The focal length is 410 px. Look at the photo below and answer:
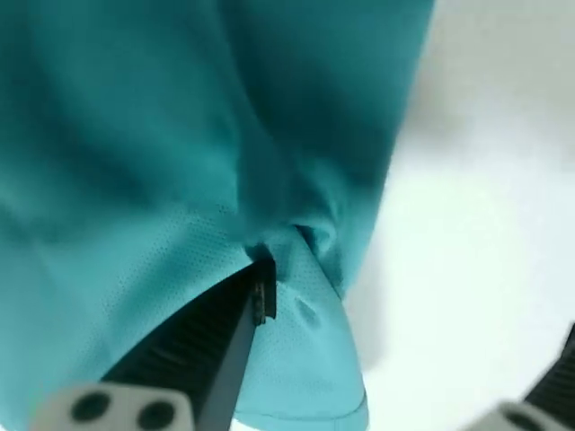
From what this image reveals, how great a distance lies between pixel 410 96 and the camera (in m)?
0.13

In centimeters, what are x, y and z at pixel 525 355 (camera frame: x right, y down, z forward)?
(10.7, 6.4, 18.1)

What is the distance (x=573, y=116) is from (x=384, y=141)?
63mm

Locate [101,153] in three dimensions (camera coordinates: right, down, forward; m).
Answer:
(-0.063, -0.020, 0.142)

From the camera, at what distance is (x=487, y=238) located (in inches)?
6.10

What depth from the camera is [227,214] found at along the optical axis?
145 mm

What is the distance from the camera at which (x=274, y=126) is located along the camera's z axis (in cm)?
13.7

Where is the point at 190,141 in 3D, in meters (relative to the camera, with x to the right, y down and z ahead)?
(-0.032, -0.023, 0.139)

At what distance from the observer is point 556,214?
5.93 inches

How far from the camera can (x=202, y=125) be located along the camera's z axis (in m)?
0.14

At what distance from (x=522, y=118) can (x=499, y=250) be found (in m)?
0.05

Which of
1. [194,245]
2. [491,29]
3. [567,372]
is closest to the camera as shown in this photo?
[567,372]

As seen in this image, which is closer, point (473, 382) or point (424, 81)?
point (424, 81)

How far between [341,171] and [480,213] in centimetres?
5.5

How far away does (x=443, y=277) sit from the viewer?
0.16 metres

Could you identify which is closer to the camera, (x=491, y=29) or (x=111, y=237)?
(x=491, y=29)

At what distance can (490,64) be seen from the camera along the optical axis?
127 millimetres

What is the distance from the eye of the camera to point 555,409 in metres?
0.07

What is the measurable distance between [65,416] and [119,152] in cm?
9.4

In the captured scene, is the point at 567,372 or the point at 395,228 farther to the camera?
the point at 395,228

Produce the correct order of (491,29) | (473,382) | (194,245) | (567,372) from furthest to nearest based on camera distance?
1. (473,382)
2. (194,245)
3. (491,29)
4. (567,372)

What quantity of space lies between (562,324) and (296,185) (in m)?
0.13

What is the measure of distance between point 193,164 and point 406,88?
0.07 meters
